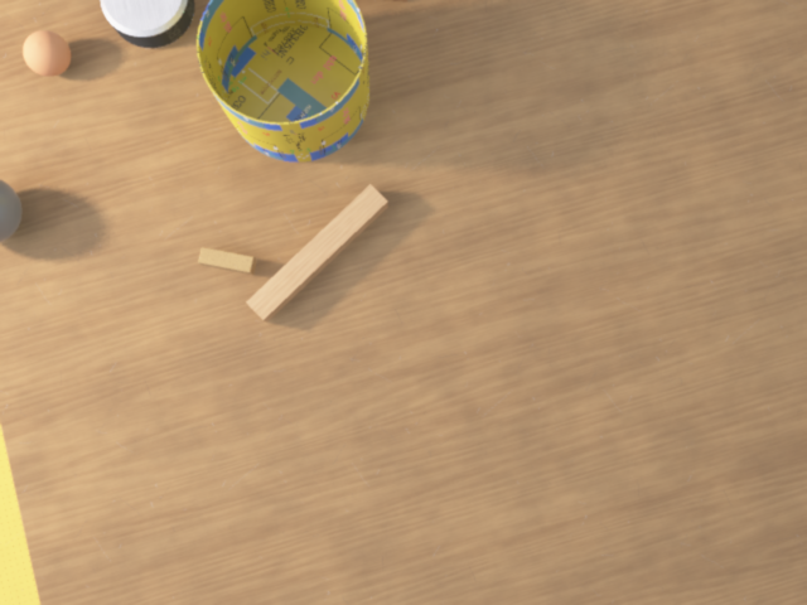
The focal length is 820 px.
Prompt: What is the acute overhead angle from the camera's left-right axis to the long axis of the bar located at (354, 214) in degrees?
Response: 44

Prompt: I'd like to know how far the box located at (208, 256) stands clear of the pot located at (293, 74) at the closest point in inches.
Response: 4.0

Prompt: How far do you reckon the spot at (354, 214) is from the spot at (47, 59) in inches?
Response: 12.9

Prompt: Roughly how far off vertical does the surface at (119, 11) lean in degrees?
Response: 90

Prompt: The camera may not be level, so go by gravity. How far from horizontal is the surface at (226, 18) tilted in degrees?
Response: 89

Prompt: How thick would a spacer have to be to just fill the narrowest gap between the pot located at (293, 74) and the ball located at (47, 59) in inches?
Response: 6.0

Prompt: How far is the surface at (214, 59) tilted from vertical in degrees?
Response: 1

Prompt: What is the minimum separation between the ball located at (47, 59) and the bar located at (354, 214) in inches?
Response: 11.5

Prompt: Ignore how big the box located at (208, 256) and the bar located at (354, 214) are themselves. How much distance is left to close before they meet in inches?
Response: 0.7

